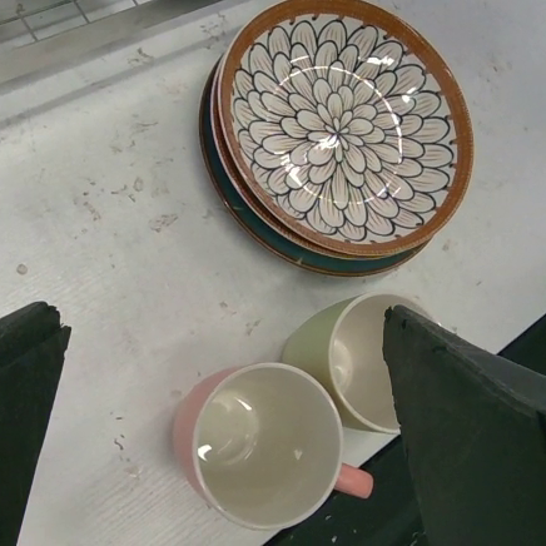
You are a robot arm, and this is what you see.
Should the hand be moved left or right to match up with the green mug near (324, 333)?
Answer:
right
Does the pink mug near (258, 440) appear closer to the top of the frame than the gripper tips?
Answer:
no
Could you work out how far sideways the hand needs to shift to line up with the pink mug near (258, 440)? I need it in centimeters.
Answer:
right 1.8
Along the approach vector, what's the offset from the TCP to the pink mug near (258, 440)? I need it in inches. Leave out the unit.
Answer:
1.9
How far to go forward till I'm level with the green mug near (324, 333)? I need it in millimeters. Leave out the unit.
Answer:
80
